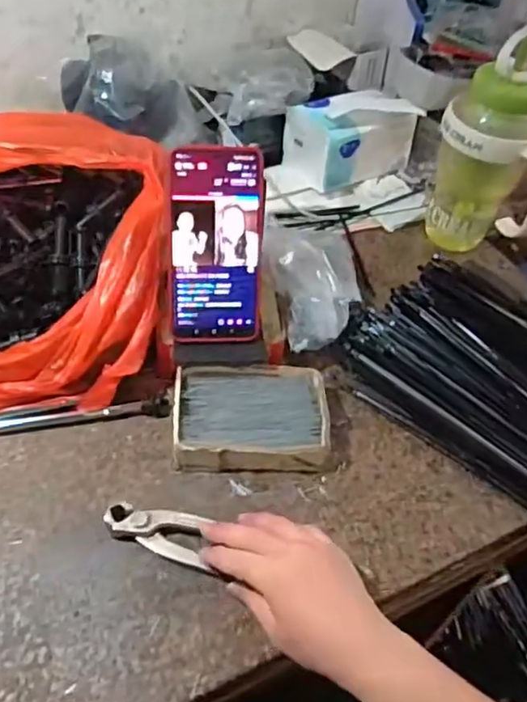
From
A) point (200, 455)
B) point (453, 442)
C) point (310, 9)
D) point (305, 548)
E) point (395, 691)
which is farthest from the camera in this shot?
point (310, 9)

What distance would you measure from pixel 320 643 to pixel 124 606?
147mm

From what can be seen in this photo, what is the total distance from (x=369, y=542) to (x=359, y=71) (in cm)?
63.1

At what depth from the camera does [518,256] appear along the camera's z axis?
0.850 meters

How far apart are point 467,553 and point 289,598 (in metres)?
0.171

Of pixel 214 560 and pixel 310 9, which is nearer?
pixel 214 560

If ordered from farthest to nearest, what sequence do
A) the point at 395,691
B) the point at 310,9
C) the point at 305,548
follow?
the point at 310,9 > the point at 305,548 > the point at 395,691

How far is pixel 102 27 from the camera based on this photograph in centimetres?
71.4

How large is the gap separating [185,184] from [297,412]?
0.220 meters

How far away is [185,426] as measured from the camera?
52.4 centimetres

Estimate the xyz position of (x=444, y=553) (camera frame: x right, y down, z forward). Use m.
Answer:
(0.143, 0.159, 0.501)

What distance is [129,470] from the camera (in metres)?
0.521

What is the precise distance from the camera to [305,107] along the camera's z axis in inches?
28.49

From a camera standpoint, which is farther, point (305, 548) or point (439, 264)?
point (439, 264)

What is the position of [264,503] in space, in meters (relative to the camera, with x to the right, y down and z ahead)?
(0.001, 0.124, 0.514)

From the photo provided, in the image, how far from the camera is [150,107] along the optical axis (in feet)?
2.195

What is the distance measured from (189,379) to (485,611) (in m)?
0.814

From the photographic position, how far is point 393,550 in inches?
19.65

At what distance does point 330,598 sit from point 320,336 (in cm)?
24.6

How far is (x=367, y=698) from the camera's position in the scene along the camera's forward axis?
0.382 metres

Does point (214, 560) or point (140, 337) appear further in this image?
point (140, 337)

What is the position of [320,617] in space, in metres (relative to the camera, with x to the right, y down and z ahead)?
(0.036, 0.167, 0.401)

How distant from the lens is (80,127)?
579 millimetres
